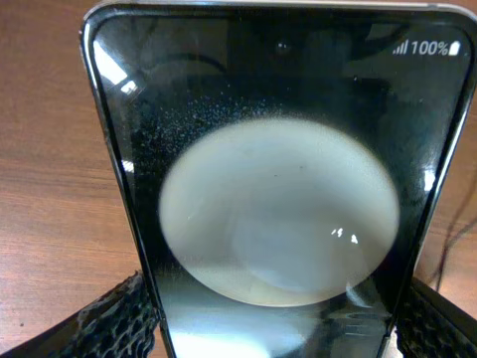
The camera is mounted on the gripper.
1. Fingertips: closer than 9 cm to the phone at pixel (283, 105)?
yes
